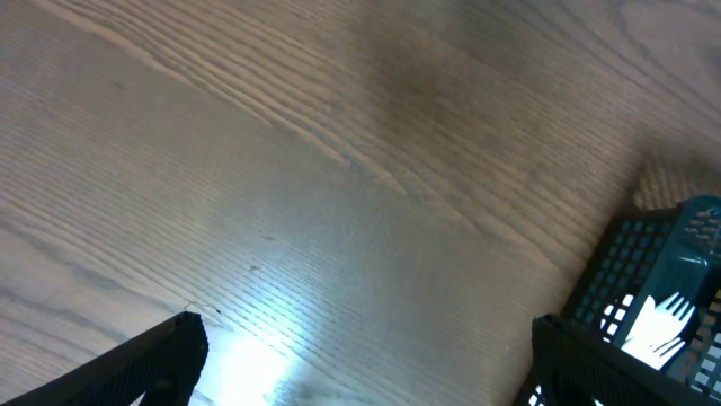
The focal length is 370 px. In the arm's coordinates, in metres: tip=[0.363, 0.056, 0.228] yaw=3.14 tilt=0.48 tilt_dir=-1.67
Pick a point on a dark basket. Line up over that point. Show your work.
Dark basket: pixel (655, 259)
Where the gripper would land: (349, 246)
Gap right in the image ≈ 0.219 m
Gap up in the image ≈ -0.002 m
Image right, in the arm's axes = (cos(yaw), sin(yaw)) = (cos(3.14), sin(3.14)) = (-1.000, 0.002)
Image up, in the arm's axes = (-sin(yaw), cos(yaw)) = (-0.002, -1.000)
Move = gap right × image right + gap up × image up = 0.219 × (-1.000, 0.002) + (-0.002) × (-0.002, -1.000) = (-0.219, 0.002) m
New position = tip + move = (0.363, 0.056) + (-0.219, 0.002) = (0.144, 0.058) m
Length of the move = √((-0.219)² + 0.002²) = 0.219 m
Lined up already (within 0.02 m)? 0.219 ≥ 0.02, so no
